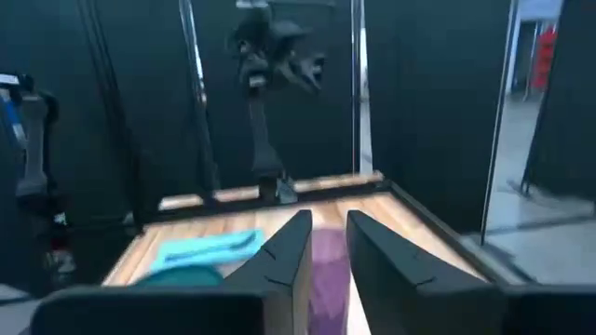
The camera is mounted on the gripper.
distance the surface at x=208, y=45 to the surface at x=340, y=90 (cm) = 54
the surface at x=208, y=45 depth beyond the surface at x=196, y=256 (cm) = 37
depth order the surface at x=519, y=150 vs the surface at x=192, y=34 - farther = surface at x=519, y=150
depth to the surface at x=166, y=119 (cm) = 110
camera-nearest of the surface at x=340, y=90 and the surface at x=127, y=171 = surface at x=127, y=171
